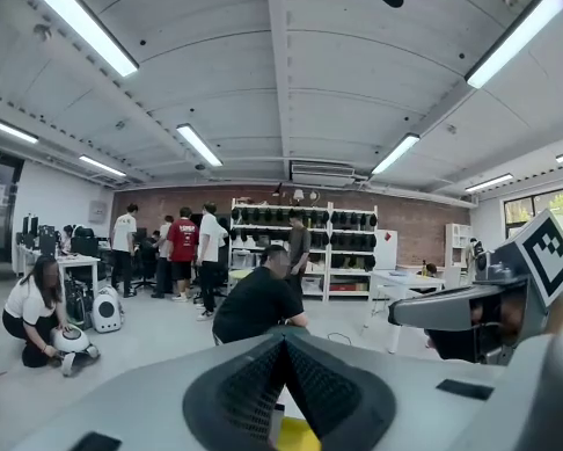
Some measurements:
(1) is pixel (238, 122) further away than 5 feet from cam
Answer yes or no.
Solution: yes
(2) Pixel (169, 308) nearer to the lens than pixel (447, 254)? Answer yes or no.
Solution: yes
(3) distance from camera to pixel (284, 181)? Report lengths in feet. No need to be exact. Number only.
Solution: 14
